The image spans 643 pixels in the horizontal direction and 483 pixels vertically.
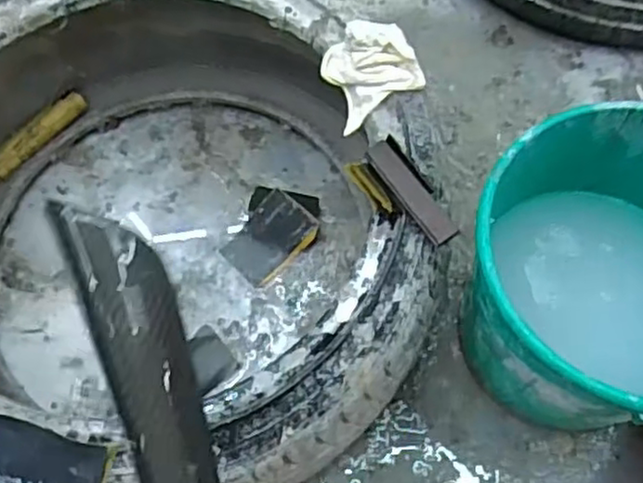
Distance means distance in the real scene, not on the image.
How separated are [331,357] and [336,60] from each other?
298 mm

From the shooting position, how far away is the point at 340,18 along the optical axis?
2.273ft

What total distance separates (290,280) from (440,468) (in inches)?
10.81

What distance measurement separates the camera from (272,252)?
2.754 feet

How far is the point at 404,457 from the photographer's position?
0.735 meters

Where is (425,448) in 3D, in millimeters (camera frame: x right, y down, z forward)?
(113, 225, 740)

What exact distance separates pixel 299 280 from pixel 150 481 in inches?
19.49

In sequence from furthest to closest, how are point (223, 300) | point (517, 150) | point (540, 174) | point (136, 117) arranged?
1. point (136, 117)
2. point (223, 300)
3. point (540, 174)
4. point (517, 150)

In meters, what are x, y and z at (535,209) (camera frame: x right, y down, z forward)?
(0.222, -0.033, 0.706)

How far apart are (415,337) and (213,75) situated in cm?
47.2

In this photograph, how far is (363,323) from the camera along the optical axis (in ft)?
1.858

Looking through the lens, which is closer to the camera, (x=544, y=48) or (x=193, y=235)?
(x=193, y=235)

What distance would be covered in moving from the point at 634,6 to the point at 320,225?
1.599 feet

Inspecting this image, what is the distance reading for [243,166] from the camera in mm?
891

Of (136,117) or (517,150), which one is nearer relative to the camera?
(517,150)

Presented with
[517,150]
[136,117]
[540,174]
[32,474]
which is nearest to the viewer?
[32,474]

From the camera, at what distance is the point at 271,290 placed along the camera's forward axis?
2.708ft

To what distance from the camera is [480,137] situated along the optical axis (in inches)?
35.60

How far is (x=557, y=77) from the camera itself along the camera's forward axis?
94.8 centimetres

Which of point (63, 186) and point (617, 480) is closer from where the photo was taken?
point (617, 480)

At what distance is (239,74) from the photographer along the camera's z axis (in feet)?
2.880

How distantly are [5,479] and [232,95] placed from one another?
546mm

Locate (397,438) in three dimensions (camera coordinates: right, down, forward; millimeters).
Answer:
(83, 216, 744)
